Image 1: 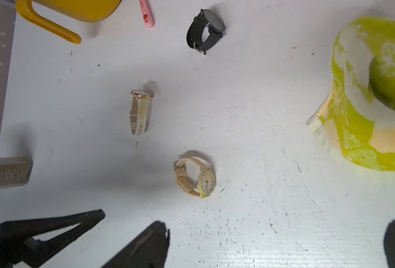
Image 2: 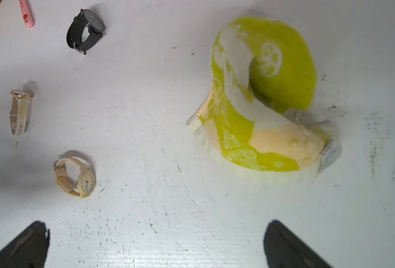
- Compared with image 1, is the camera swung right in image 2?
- Yes
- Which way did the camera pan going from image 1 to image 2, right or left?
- Right
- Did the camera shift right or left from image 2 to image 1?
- Left
